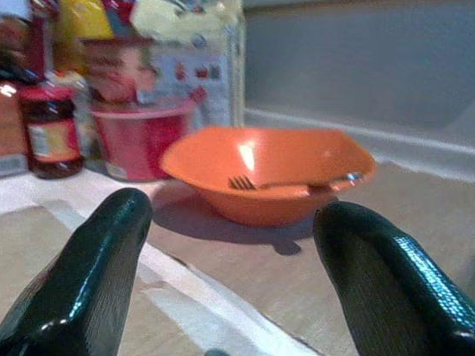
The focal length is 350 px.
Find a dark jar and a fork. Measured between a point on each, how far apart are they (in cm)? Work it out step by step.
Dark jar: at (46, 105), depth ≈ 39.7 cm
Fork: at (240, 182), depth ≈ 37.1 cm
Difference across the image ≈ 23.5 cm
Depth difference = 39.7 - 37.1 = 2.6 cm
Distance = √(difference across the image² + depth difference²) = √(23.5² + 2.6²) = 23.6 cm
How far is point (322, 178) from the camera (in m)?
0.342
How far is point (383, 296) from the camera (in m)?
0.070
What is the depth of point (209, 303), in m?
0.222
